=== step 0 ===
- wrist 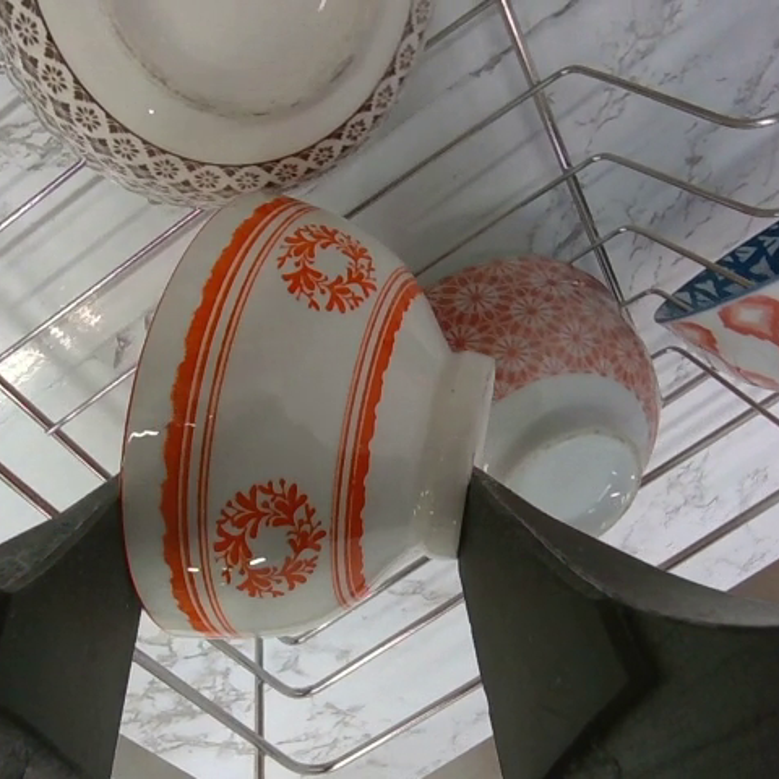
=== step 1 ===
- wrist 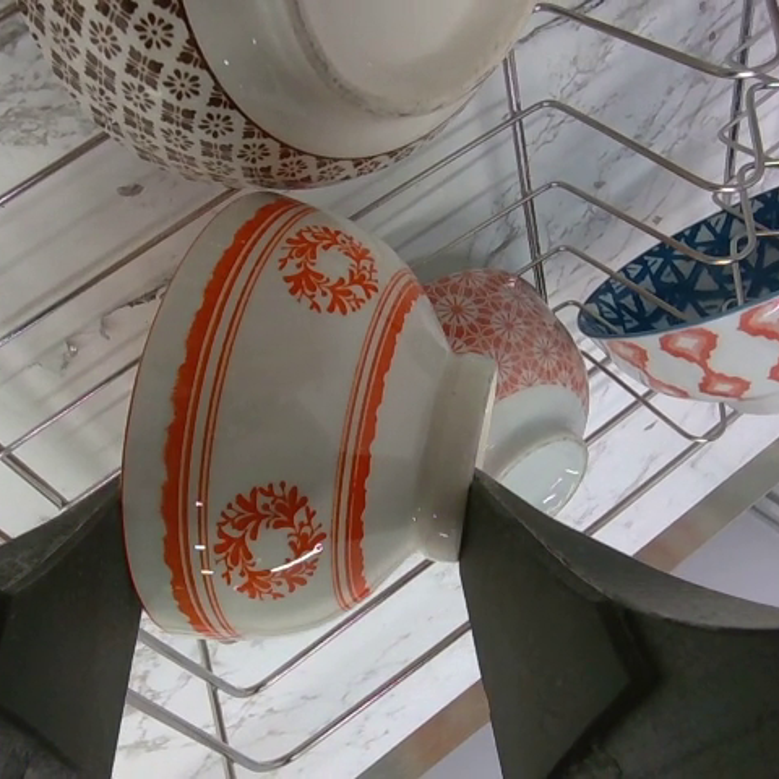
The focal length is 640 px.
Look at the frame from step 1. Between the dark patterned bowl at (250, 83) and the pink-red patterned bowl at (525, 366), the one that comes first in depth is the dark patterned bowl.
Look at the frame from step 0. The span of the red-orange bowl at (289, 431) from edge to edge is 6.6 cm.
